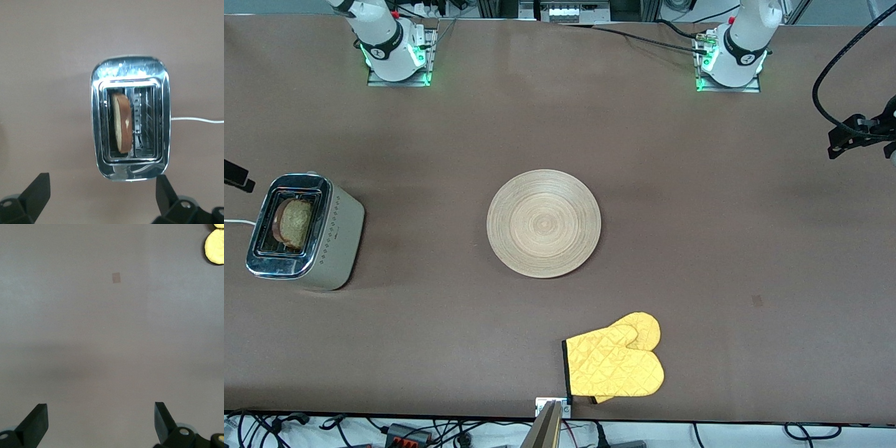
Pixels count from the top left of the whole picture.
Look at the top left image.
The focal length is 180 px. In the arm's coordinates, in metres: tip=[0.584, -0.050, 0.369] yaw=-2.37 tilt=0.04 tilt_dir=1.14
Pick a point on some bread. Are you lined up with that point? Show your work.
Bread: at (121, 123)
Spot straight below the gripper: (113, 130)
Offset right in the picture ≈ 0.015 m
Offset up in the picture ≈ 0.024 m
Picture right, in the arm's axes = (cos(yaw), sin(yaw)) = (cos(-2.37), sin(-2.37)) = (-0.717, -0.697)
Picture up, in the arm's axes = (-sin(yaw), cos(yaw)) = (0.697, -0.717)
Move = offset right · picture right + offset up · picture up = 0.015 · (-0.717, -0.697) + 0.024 · (0.697, -0.717) = (0.006, -0.028) m
New position = tip + move = (0.584, -0.050) + (0.006, -0.028) = (0.590, -0.078) m
Length of the move = √(0.006² + (-0.028)²) = 0.029 m
Lined up (within 0.02 m)? 0.029 ≥ 0.02, so no
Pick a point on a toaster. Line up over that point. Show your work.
Toaster: at (130, 73)
Spot straight below the gripper: (113, 130)
Offset right in the picture ≈ 0.031 m
Offset up in the picture ≈ 0.109 m
Picture right, in the arm's axes = (cos(yaw), sin(yaw)) = (cos(-2.37), sin(-2.37)) = (-0.717, -0.697)
Picture up, in the arm's axes = (-sin(yaw), cos(yaw)) = (0.697, -0.717)
Move = offset right · picture right + offset up · picture up = 0.031 · (-0.717, -0.697) + 0.109 · (0.697, -0.717) = (0.054, -0.100) m
New position = tip + move = (0.584, -0.050) + (0.054, -0.100) = (0.638, -0.150) m
Length of the move = √(0.054² + (-0.100)²) = 0.114 m
Lined up already (within 0.02 m)? 0.114 ≥ 0.02, so no
